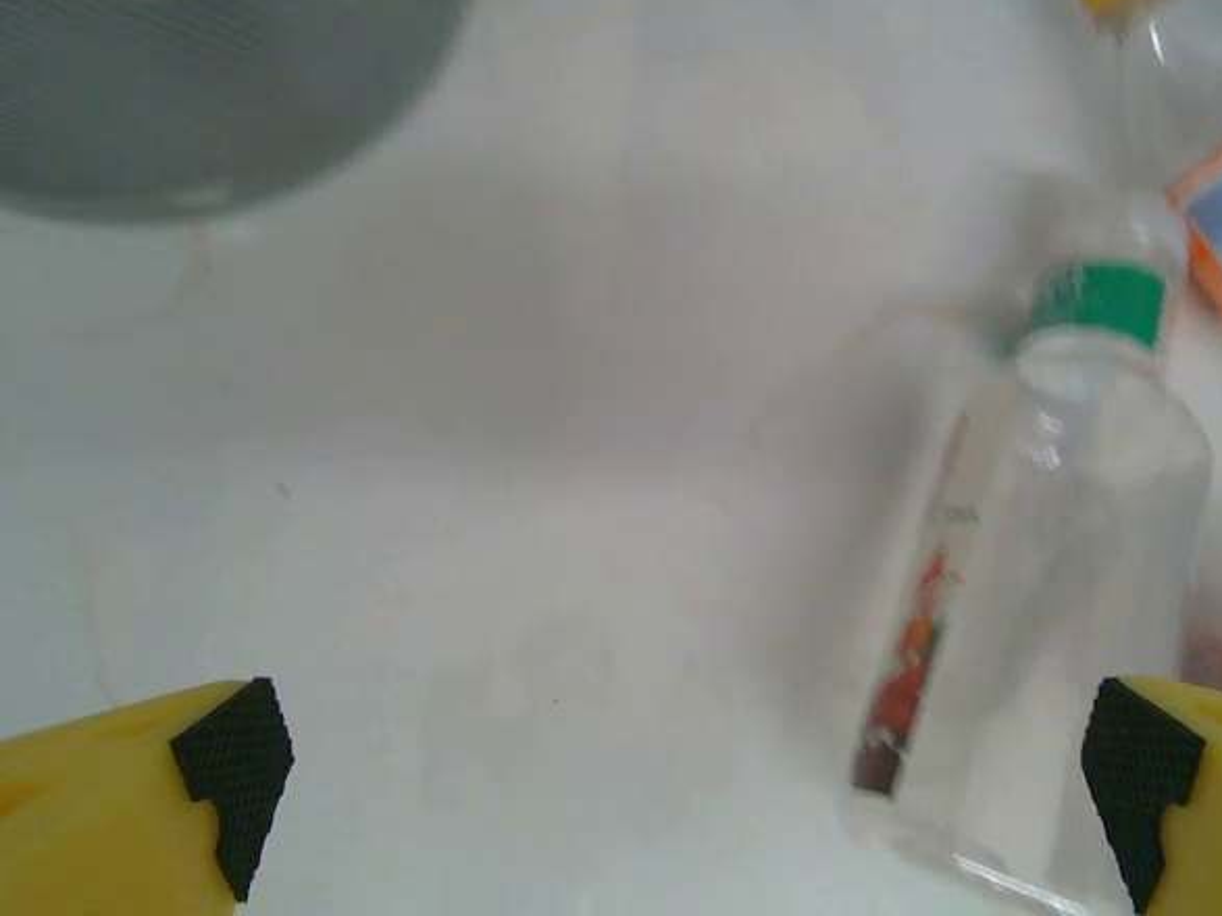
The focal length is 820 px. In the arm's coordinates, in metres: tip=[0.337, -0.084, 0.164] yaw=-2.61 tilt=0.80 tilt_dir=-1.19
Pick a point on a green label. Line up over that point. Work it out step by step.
Green label: pixel (1079, 292)
Going straight down, the gripper lands at: (603, 712)
Gap right in the picture ≈ 0.134 m
Gap up in the picture ≈ 0.114 m
Picture right, in the arm's axes = (cos(yaw), sin(yaw)) = (cos(-2.61), sin(-2.61)) = (-0.862, -0.507)
Picture up, in the arm's axes = (-sin(yaw), cos(yaw)) = (0.507, -0.862)
Move = gap right × picture right + gap up × picture up = 0.134 × (-0.862, -0.507) + 0.114 × (0.507, -0.862) = (-0.058, -0.166) m
New position = tip + move = (0.337, -0.084) + (-0.058, -0.166) = (0.279, -0.250) m
Distance to move = √((-0.058)² + (-0.166)²) = 0.176 m
Lined up to begin with (within 0.02 m)? 0.176 ≥ 0.02, so no
